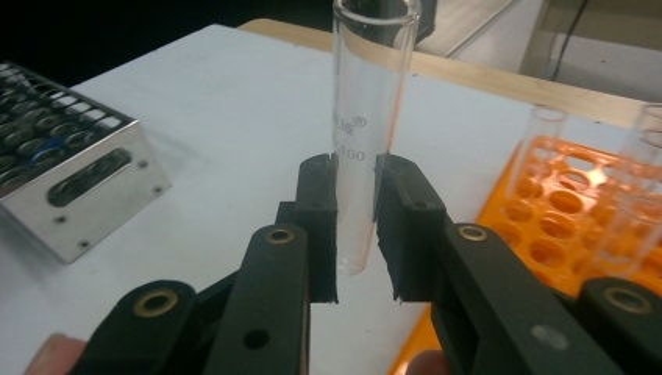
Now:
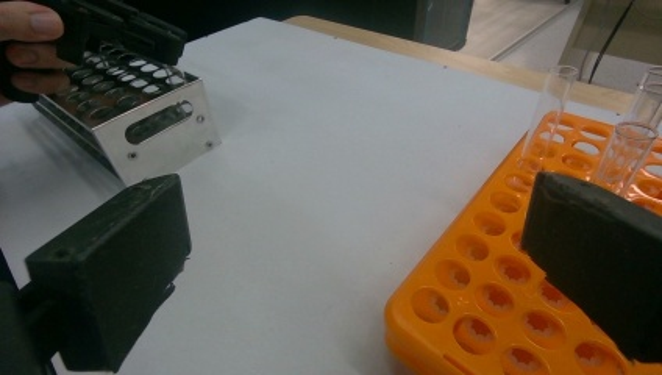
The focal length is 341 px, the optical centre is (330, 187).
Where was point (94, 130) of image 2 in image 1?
[3, 200]
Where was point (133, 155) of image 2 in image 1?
[61, 219]
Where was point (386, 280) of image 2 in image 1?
[362, 354]
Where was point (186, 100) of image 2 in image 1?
[122, 147]
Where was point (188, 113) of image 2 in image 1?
[126, 160]
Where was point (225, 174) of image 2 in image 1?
[177, 225]
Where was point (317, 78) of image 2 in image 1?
[278, 96]
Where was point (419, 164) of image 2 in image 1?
hidden
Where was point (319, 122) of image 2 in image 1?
[281, 151]
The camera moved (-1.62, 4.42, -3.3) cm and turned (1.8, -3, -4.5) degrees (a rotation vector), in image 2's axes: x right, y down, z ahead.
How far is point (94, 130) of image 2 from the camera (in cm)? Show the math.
Match in image 1: (3, 200)
Lens distortion: small
With the camera's turn undone = (3, 200) rotated by (-1.8, 3, 4.5) degrees = (35, 186)
Parallax in x = 35 - 94 = -59 px
Pixels from centre = 35 - 330 = -295 px
Depth = (focal length * move right - pixels from centre * move ahead) / parallax = (341 * (-1.62) - (-295) * (-3.3)) / (-59) = (-552.42 - 973.5) / (-59) = -1525.92 / (-59) = 25.9 cm
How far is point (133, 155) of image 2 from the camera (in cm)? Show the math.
Match in image 1: (61, 219)
Lens distortion: small
With the camera's turn undone = (61, 219) rotated by (-1.8, 3, 4.5) degrees = (86, 209)
Parallax in y = 209 - 155 = 54 px
Pixels from centre = 209 - 187 = 22 px
Depth = (focal length * move down - pixels from centre * move ahead) / parallax = (341 * 4.42 - 22 * (-3.3)) / 54 = (1507.22 - (-72.6)) / 54 = 1579.82 / 54 = 29.3 cm
